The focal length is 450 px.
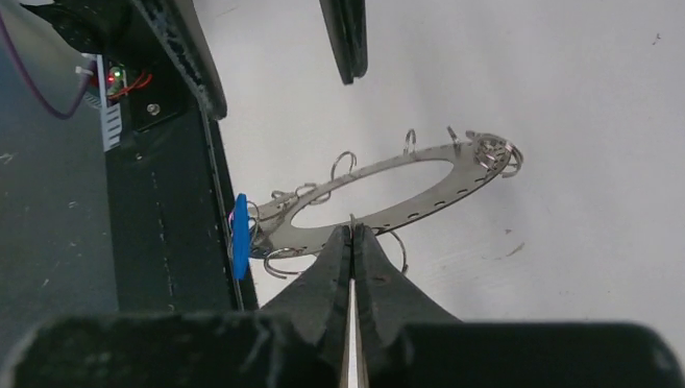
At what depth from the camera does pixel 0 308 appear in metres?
0.530

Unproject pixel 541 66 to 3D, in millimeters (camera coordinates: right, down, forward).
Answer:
(178, -114, 391)

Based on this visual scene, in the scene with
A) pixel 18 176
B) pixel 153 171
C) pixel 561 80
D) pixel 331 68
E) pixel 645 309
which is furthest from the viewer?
pixel 18 176

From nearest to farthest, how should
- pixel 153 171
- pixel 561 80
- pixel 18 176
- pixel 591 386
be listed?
1. pixel 591 386
2. pixel 561 80
3. pixel 153 171
4. pixel 18 176

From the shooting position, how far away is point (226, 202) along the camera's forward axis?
0.464 m

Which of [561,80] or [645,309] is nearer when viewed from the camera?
[645,309]

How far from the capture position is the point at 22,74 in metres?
0.602

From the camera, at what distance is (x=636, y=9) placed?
37.5cm

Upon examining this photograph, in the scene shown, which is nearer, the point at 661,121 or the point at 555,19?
the point at 661,121

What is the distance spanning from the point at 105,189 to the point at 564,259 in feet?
1.575

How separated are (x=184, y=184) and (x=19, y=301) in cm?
24.3

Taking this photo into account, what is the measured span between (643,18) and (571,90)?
0.088 meters

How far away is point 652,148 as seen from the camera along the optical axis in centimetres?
34.7

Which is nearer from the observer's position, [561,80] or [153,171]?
[561,80]

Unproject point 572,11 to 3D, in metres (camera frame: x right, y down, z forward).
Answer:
(0.208, -0.164, 0.393)

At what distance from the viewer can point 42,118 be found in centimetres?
58.4

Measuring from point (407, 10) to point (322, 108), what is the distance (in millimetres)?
131

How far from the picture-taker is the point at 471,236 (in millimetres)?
377

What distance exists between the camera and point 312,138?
44.8 cm

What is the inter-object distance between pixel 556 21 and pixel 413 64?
13.4 centimetres

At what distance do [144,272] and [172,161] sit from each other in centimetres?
12.2

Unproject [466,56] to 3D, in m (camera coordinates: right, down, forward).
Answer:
(0.117, -0.129, 0.416)

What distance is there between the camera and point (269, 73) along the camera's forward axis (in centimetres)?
48.4
